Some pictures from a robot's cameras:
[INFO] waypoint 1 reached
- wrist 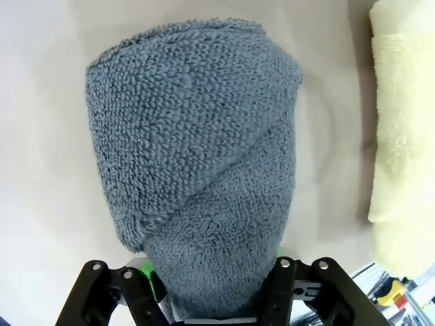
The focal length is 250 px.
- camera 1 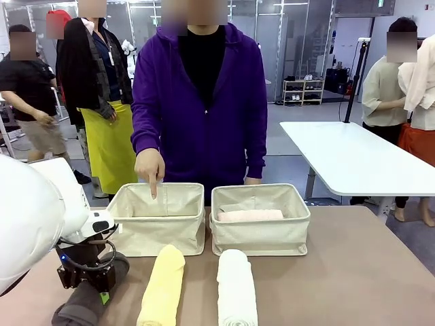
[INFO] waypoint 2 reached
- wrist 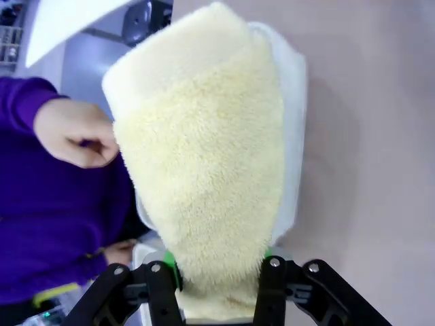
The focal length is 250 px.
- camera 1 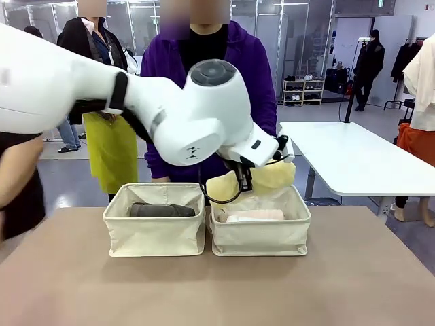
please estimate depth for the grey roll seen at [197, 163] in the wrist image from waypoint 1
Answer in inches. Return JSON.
{"estimate_in": 2.9}
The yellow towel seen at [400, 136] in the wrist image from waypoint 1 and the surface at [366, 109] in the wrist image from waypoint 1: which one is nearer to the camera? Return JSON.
{"estimate": "yellow towel seen at [400, 136] in the wrist image from waypoint 1"}
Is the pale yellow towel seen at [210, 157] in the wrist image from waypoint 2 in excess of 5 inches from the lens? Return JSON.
{"estimate": false}
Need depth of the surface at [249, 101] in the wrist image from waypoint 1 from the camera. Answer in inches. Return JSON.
{"estimate_in": 2.9}
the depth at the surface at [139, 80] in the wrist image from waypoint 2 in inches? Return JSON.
{"estimate_in": 3.3}
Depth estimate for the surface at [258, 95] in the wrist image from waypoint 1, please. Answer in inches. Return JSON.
{"estimate_in": 2.9}
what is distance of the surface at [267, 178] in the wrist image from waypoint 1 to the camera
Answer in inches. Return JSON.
{"estimate_in": 3.3}
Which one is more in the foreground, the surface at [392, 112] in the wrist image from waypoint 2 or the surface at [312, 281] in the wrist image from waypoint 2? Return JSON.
{"estimate": "surface at [312, 281] in the wrist image from waypoint 2"}
